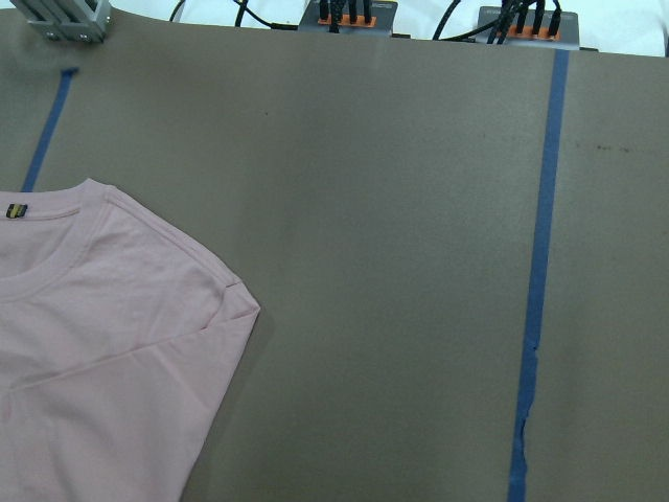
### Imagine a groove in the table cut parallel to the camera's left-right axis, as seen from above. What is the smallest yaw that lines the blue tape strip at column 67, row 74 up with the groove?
78 degrees.

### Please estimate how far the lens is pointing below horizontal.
73 degrees.

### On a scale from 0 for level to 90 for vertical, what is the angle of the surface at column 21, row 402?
2 degrees.

